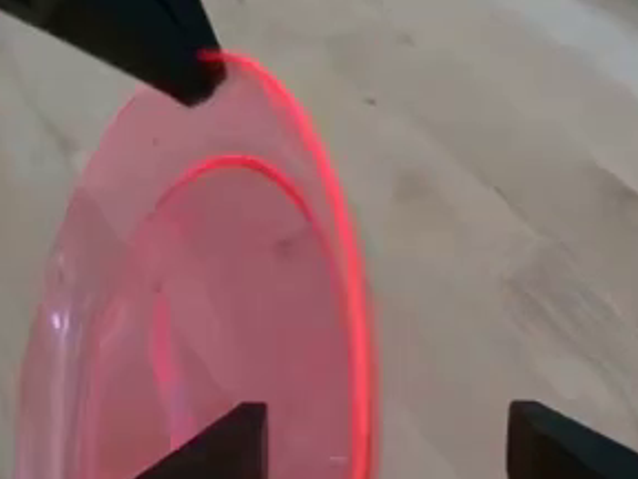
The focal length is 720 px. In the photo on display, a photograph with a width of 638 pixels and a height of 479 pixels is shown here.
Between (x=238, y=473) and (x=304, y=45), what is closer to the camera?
(x=238, y=473)

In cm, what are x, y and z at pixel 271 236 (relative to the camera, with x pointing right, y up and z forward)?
(-1.9, 0.1, 28.8)

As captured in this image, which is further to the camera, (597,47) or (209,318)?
(597,47)

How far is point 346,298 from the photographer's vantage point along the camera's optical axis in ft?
0.861

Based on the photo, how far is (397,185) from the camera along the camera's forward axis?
308 mm

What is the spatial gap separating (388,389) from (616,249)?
0.110 meters

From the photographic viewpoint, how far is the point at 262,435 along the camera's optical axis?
0.308ft

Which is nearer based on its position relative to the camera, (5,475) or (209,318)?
(5,475)

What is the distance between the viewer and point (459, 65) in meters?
0.359

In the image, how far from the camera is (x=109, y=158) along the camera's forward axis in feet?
1.059

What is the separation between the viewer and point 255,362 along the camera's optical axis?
0.812 ft

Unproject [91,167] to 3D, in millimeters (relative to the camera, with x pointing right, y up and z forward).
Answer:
(-100, 31, 320)

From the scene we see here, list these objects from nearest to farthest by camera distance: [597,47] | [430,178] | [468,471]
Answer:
[468,471], [430,178], [597,47]

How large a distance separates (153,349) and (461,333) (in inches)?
4.34

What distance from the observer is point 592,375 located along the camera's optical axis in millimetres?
244

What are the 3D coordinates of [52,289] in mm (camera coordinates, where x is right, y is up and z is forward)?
(-104, -20, 277)

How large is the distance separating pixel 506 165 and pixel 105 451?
0.199 meters

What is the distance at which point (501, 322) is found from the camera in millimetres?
260

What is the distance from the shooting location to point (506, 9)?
388mm

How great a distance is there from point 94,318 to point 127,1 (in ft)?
0.478

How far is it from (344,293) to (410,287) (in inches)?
1.05

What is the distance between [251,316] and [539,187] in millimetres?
134

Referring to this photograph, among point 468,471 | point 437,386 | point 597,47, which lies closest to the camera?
point 468,471
